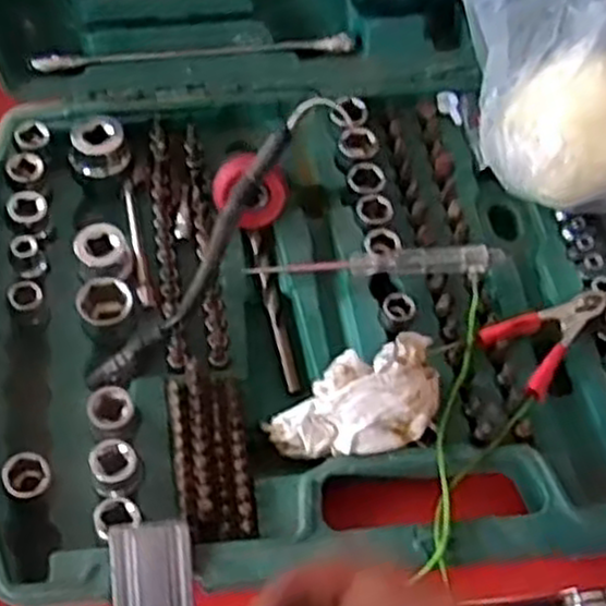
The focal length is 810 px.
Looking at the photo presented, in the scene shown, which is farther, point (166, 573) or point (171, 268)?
point (171, 268)

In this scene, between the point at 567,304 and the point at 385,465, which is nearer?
the point at 385,465

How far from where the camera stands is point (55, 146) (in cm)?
51.5

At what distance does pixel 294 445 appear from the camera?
44.3cm

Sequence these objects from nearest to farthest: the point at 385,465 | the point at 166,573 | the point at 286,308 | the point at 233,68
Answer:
the point at 166,573, the point at 385,465, the point at 286,308, the point at 233,68

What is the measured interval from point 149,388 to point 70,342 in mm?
59

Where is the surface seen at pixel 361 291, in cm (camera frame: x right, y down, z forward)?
(3.3, -0.6, 49.3)

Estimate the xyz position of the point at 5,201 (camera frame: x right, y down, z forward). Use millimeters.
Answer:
(-185, -63, 488)

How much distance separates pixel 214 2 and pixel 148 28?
47mm

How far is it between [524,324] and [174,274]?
0.207 metres

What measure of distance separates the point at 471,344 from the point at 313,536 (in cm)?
14.7

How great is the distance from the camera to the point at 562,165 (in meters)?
0.486

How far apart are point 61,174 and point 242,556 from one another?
0.278 metres

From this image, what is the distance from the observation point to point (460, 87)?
1.838ft

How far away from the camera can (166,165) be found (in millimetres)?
530

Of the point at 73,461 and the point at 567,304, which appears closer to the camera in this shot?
the point at 73,461

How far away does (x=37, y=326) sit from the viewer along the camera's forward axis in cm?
46.3

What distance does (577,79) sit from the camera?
1.553 ft

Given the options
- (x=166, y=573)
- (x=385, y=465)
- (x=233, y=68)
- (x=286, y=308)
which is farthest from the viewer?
(x=233, y=68)

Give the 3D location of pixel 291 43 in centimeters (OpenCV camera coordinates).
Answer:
(-1.0, -17.6, 56.2)

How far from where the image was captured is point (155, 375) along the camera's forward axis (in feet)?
1.486

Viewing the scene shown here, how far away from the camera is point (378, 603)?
27.4 centimetres

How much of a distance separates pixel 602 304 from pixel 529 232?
67mm
